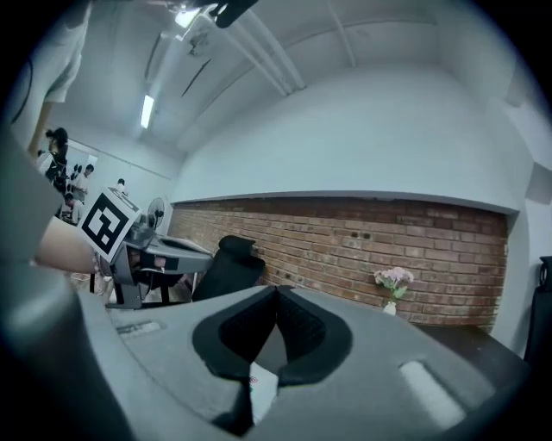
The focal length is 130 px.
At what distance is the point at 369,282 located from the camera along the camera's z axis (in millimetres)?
601

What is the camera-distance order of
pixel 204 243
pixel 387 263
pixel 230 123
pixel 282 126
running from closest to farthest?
pixel 387 263
pixel 282 126
pixel 204 243
pixel 230 123

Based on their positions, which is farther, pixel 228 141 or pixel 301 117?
pixel 228 141

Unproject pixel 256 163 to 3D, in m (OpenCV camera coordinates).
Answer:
(-0.206, -0.555, 1.188)

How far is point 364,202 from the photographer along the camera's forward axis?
720 mm

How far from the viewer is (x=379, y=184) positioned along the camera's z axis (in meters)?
0.573

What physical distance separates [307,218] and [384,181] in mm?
537

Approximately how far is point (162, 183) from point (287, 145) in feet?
12.233

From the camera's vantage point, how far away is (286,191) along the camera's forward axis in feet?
2.970

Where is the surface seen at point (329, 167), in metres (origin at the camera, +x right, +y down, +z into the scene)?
(0.328, -0.339, 0.767)

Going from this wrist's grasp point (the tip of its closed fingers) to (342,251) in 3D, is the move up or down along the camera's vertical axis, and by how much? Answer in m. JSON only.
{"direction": "down", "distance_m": 0.139}

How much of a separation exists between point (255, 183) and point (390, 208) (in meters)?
1.022

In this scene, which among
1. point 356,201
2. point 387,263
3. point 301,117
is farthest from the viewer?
point 301,117

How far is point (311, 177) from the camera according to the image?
0.820m

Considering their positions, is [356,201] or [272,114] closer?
[356,201]

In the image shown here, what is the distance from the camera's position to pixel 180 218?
2.575m

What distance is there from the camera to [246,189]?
1.174 metres

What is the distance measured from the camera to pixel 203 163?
212.2 centimetres

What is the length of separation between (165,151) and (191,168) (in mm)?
1529

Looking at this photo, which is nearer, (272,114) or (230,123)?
(272,114)

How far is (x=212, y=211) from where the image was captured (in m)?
1.718

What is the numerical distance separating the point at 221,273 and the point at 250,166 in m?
1.026

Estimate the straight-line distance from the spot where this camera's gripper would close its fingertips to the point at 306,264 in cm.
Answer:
79.5

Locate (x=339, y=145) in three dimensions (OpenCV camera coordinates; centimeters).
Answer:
(41.6, -51.0, 75.8)

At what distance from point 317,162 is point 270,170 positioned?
411 millimetres

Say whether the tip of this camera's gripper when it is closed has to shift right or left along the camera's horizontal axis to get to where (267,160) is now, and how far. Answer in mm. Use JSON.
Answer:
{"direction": "left", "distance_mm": 84}

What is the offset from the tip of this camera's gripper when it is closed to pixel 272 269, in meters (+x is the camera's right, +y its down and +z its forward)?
(-0.038, 0.328, 0.868)
